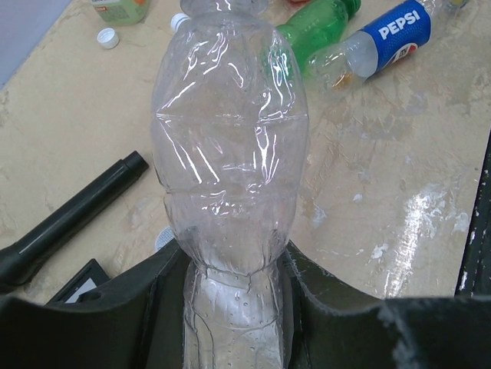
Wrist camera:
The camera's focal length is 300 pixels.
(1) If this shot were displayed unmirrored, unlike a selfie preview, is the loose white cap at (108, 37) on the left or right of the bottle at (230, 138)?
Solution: left
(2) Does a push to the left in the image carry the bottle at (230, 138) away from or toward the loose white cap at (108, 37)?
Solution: toward
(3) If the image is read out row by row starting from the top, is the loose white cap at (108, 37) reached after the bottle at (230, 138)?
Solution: no
